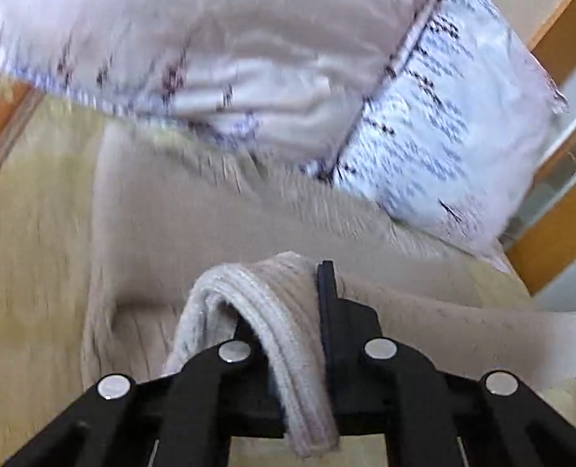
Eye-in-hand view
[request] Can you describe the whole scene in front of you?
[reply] A beige piece of fabric lies on a bed with a yellowish sheet, and part of it is bunched up at my black gripper. Behind it are white pillows with a blue and purple leafy print. Some brown wood shows near the edges of the view.
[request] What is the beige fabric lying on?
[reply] The beige fabric is lying on the yellowish bed sheet.
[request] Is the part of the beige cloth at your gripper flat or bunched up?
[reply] It is bunched up and raised into a fold.
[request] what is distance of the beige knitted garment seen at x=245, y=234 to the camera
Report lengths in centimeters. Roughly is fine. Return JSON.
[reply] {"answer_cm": 32}
